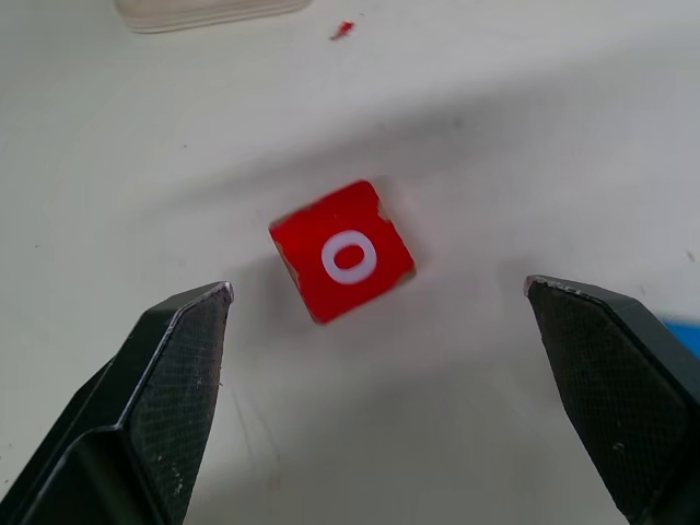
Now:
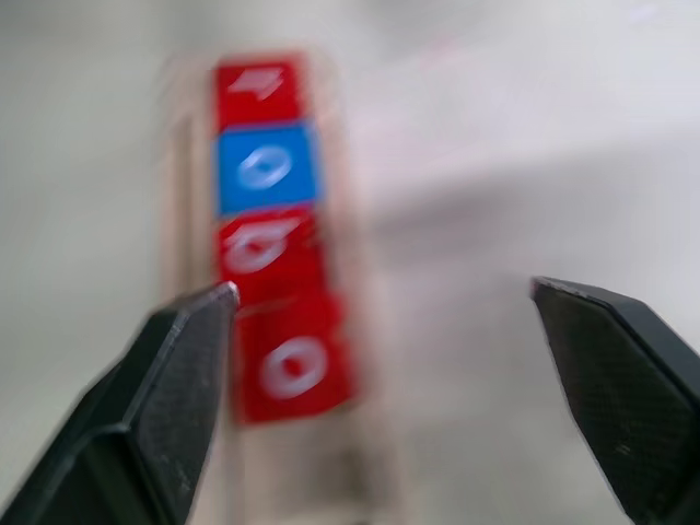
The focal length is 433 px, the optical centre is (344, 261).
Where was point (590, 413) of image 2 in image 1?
on the gripper
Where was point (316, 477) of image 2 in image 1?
out of view
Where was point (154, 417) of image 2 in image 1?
on the gripper
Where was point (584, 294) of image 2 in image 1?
on the gripper
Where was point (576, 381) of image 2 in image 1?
on the gripper
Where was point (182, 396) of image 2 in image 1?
on the gripper
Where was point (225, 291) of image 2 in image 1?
on the gripper
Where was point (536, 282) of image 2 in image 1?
on the gripper
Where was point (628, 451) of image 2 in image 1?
on the gripper
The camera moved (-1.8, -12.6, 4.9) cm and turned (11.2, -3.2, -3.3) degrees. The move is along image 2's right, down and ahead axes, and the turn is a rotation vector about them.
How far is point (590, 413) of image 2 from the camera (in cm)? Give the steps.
Same point in image 1: it moves with the camera, so can't triangulate
Depth by eye ≈ 7.9 cm
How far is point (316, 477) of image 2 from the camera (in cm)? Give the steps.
Same point in image 1: out of view, so can't triangulate
Depth by eye ≈ 11.2 cm
